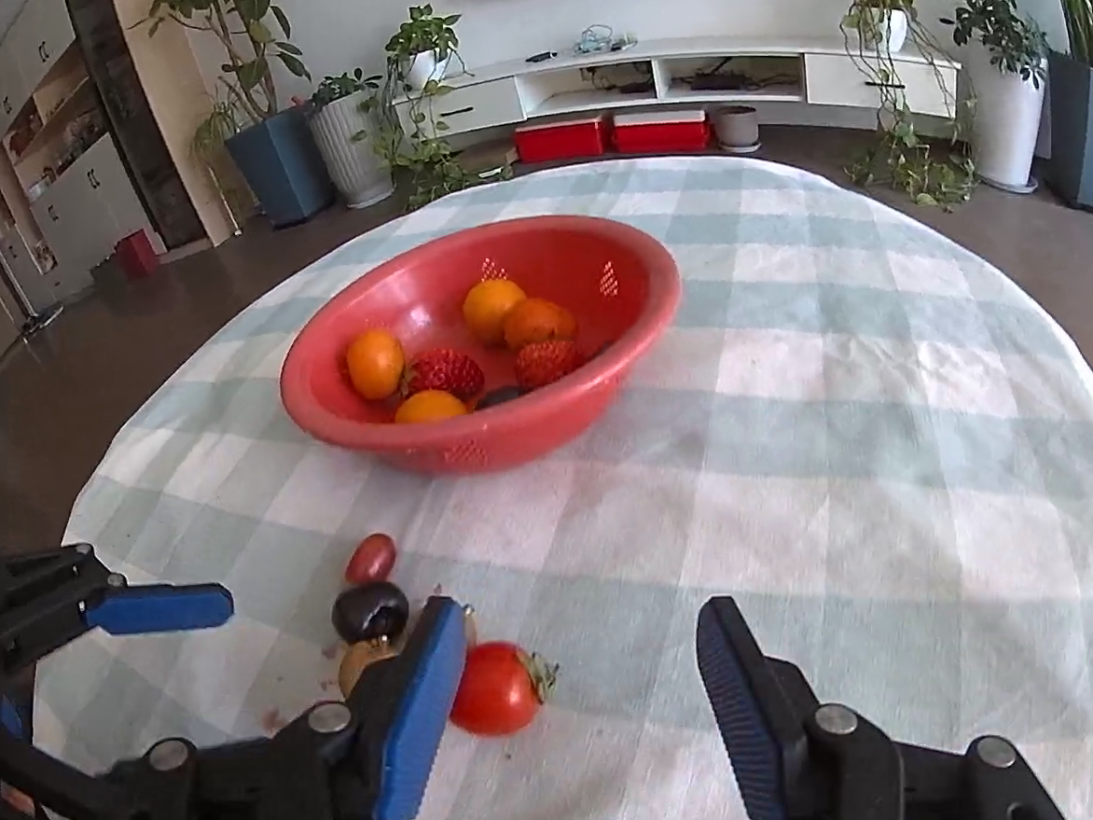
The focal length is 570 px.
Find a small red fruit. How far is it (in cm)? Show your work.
Location: (546, 362)
Opposite edges: (516, 372), (578, 351)
Size in the image = √((578 - 516)² + (372 - 351)²) = 65 px
Real size ≈ 3.1 cm
Depth = focal length · real size / size in the image = 570 · 3.1 / 65 = 27.2 cm
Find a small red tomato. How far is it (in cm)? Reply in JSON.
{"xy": [504, 682], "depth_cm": 16.2}
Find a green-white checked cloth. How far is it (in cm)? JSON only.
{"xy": [862, 437], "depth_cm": 23.1}
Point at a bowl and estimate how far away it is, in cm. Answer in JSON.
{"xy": [613, 273], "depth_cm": 29.5}
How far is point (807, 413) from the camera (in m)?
0.247
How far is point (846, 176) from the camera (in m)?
1.516
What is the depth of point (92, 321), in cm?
248.0
